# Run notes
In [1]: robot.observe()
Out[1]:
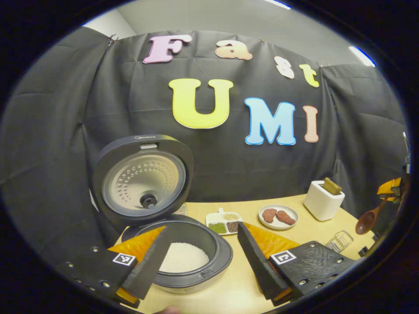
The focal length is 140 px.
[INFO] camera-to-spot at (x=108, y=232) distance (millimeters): 674
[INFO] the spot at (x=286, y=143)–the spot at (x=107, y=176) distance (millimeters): 912
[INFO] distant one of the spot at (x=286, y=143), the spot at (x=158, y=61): spot at (x=286, y=143)
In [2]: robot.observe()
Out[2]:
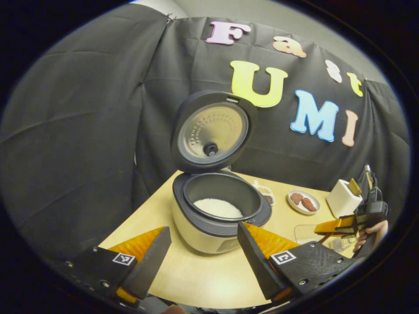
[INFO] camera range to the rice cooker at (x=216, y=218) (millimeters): 258
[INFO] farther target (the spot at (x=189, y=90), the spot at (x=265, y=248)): spot at (x=189, y=90)
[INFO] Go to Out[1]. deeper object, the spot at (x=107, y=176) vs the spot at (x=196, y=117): spot at (x=196, y=117)
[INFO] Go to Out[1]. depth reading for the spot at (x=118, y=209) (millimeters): 249
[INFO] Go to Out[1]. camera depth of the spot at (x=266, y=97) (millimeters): 729
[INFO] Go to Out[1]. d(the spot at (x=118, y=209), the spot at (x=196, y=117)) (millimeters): 596
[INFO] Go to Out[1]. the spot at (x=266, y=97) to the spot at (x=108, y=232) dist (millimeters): 1497
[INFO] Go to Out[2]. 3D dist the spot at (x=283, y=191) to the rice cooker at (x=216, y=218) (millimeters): 612
